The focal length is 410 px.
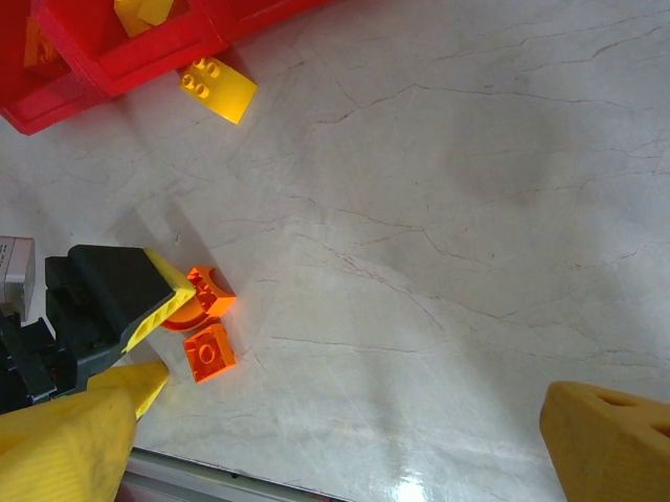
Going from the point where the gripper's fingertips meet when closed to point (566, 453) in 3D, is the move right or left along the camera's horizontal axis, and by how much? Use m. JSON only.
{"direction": "right", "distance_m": 0.048}

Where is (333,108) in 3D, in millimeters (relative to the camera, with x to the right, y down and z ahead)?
(2, -93, 265)

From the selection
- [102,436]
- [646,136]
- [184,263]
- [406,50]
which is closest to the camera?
[102,436]

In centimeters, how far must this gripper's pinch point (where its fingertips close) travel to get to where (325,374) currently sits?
16.8

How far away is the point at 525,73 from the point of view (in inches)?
8.48

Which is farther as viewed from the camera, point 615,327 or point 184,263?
point 184,263

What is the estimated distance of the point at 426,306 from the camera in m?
0.231

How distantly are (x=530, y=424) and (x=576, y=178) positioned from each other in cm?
12.5

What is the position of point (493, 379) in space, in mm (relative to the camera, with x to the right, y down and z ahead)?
(85, 66, 213)

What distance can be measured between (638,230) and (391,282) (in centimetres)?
12.3

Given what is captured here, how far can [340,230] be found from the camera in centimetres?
25.7

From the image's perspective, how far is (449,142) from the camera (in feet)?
0.758

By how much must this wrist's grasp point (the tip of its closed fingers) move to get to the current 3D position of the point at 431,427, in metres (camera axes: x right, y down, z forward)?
(0.054, 0.061, 0.132)

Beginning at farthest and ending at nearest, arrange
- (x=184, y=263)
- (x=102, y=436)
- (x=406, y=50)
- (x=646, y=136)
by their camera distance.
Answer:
(x=184, y=263)
(x=406, y=50)
(x=646, y=136)
(x=102, y=436)

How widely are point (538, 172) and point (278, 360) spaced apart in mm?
190

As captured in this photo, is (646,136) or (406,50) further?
(406,50)

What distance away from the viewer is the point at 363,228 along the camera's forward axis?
25.1 cm

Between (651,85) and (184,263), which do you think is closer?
(651,85)

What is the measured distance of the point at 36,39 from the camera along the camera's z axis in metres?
0.366

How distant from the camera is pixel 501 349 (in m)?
0.212

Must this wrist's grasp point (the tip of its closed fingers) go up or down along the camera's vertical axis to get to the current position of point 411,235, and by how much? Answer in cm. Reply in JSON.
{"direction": "up", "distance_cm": 4.5}

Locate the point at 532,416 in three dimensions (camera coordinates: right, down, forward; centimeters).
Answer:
(10.1, 8.2, 20.4)

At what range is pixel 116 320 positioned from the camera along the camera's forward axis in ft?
0.636

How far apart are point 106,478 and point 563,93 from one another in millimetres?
242

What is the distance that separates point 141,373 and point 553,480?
10.66 inches

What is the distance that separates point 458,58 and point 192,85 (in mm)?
182

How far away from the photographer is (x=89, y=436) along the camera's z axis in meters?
0.078
